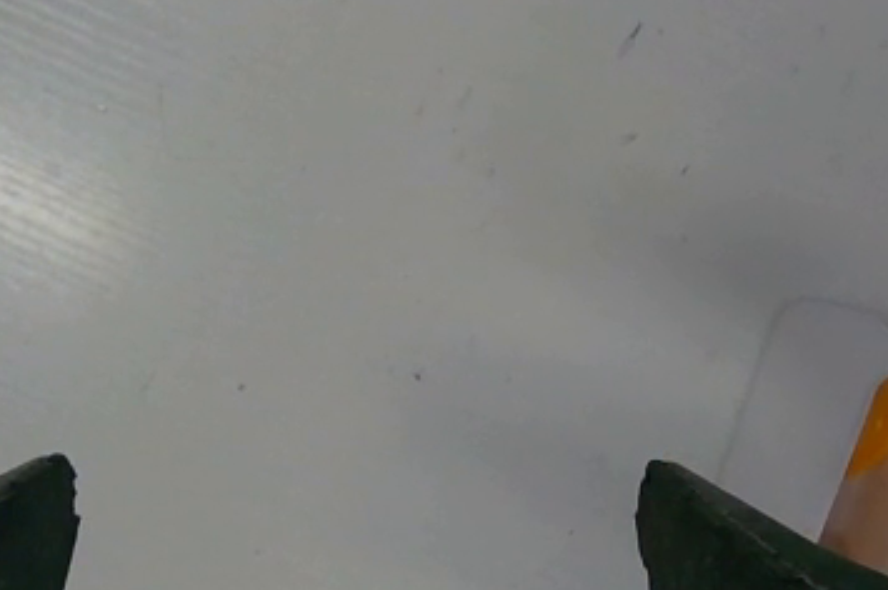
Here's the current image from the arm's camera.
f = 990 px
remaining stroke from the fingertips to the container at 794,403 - 0.094 m
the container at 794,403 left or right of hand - Right
